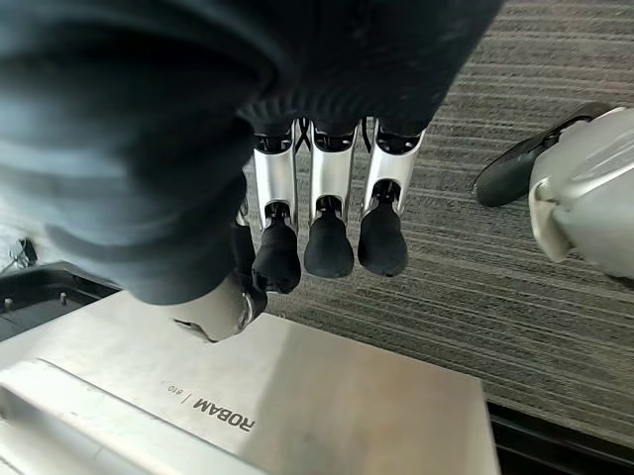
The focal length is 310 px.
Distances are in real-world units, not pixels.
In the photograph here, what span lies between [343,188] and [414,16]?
8.8 cm

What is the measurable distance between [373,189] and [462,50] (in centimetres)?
7.5

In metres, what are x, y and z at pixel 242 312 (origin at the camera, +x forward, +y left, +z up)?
(0.099, 0.019, -0.019)

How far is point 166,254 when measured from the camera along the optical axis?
0.200 ft

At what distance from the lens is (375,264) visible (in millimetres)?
104

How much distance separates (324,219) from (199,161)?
0.281 feet

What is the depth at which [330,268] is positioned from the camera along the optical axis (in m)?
0.11

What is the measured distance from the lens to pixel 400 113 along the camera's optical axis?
0.06 metres

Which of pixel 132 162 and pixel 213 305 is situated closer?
pixel 132 162

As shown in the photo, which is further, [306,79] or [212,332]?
[212,332]

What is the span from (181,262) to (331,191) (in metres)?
0.08

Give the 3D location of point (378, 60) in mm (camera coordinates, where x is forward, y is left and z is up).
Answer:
(48, -12, 30)

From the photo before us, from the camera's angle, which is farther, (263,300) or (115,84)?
(263,300)

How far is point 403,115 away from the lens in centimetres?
6.4

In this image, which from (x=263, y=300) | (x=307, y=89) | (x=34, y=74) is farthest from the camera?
(x=263, y=300)

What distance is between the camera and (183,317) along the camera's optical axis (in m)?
0.08

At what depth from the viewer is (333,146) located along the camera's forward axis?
4.69 inches

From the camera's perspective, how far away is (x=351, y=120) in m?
0.06

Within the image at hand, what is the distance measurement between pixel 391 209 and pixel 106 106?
0.10m

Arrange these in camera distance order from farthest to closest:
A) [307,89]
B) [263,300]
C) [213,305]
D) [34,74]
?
1. [263,300]
2. [213,305]
3. [307,89]
4. [34,74]

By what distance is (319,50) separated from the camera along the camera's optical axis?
46mm

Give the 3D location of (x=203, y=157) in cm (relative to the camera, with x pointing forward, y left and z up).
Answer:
(4.8, 1.5, 1.5)

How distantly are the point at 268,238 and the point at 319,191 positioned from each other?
0.099 ft
